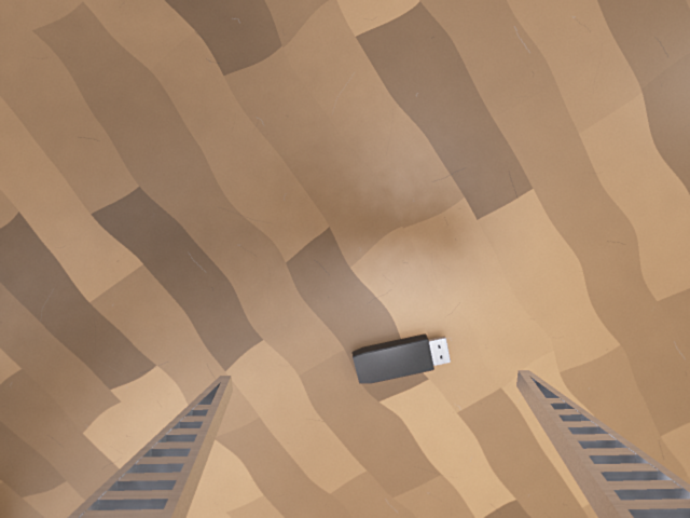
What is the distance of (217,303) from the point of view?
0.752 feet

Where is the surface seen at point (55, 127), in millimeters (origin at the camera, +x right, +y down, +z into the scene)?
(-132, -60, 204)

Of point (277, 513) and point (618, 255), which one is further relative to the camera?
point (277, 513)

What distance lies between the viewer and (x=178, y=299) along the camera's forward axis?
0.749ft

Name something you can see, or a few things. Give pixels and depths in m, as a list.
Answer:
- plug (399, 358): 0.231 m

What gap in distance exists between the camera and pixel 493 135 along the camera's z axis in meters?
0.207

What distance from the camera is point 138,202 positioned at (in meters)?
0.214

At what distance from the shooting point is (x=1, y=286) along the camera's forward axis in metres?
0.225

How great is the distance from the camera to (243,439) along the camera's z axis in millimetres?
252

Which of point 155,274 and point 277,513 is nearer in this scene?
point 155,274

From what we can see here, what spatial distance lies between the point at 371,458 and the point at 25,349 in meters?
0.196

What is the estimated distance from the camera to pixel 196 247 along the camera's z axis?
221 millimetres

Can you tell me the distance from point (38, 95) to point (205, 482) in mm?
219

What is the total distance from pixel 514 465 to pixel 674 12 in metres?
0.239

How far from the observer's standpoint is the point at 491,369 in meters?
0.241

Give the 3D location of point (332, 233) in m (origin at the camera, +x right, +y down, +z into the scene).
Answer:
(-0.006, -0.012, 0.219)

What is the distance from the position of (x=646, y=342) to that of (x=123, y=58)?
0.292 meters

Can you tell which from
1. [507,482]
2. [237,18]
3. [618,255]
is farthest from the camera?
[507,482]
